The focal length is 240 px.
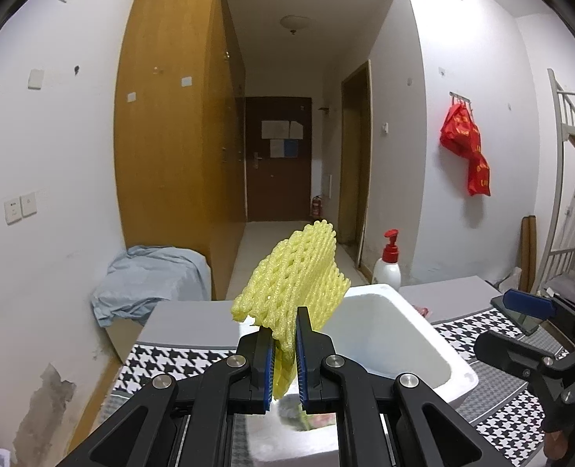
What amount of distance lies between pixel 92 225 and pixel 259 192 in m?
2.995

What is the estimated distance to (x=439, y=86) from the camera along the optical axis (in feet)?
3.505

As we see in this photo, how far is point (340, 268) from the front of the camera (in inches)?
92.25

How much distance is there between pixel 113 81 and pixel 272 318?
5.459ft

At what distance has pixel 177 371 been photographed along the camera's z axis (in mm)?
310

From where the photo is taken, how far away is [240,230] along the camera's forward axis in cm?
297.5

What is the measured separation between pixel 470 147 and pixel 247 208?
3.318 metres

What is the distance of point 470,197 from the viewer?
1.302 metres

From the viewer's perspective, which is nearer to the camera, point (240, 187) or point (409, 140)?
point (409, 140)

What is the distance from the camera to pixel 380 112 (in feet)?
5.613

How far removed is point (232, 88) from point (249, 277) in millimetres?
1915

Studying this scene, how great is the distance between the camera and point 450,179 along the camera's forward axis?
4.115 feet

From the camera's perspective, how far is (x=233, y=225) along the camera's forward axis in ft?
7.886

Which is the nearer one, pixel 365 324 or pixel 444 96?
pixel 365 324

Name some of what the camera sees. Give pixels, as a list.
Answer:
- yellow foam mesh fruit sleeve [292, 283]

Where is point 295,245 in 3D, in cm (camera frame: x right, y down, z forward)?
(0.4, 0.7, 13.2)

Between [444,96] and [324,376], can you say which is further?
[444,96]

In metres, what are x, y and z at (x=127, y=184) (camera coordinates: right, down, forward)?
(-0.955, -0.315, 1.204)
